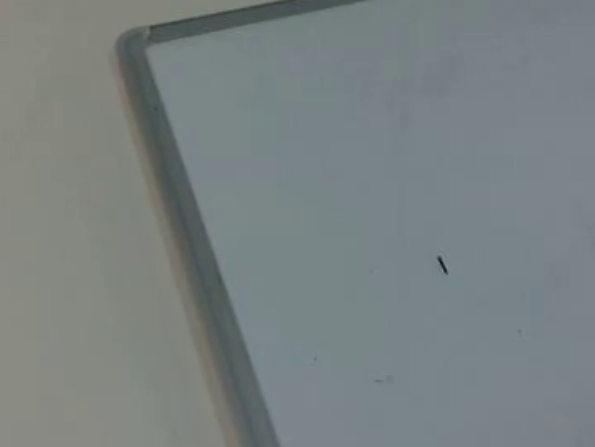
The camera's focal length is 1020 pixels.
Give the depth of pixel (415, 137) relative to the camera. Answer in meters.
0.57
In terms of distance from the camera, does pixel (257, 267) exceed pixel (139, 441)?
yes
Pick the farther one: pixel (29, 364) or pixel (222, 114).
pixel (222, 114)
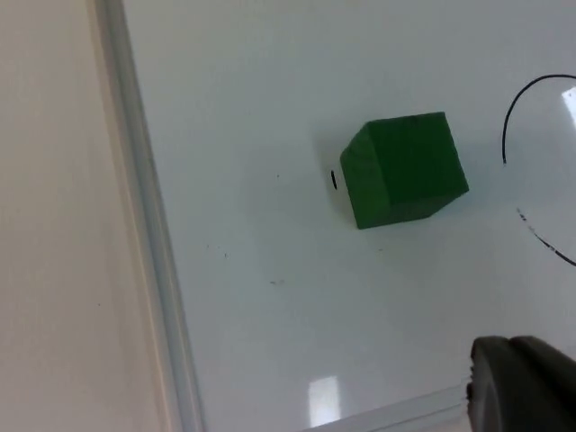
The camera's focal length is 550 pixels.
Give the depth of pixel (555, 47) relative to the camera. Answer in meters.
0.44
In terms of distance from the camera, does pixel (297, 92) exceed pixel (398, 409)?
yes
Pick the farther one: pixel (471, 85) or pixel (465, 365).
pixel (471, 85)
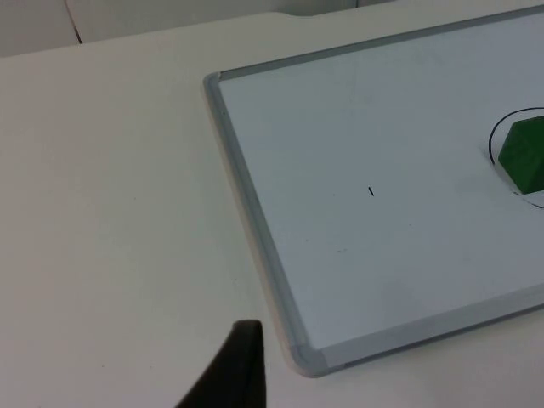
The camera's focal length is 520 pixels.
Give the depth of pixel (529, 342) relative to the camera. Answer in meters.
0.40
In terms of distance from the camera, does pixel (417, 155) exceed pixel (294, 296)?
yes
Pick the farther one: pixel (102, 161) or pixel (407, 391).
pixel (102, 161)
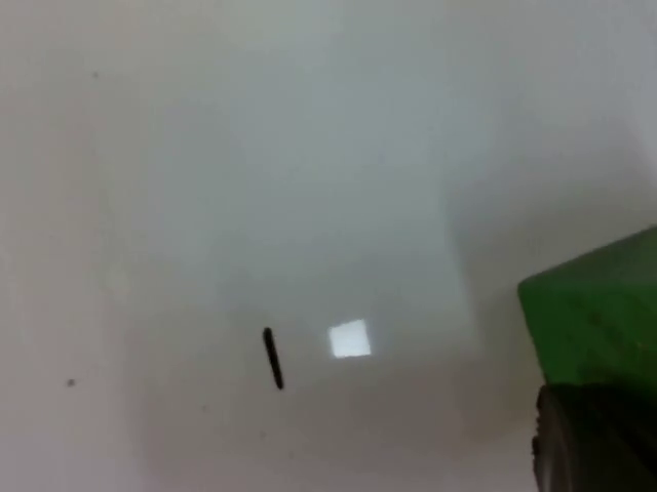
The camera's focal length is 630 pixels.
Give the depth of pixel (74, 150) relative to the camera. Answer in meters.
0.12
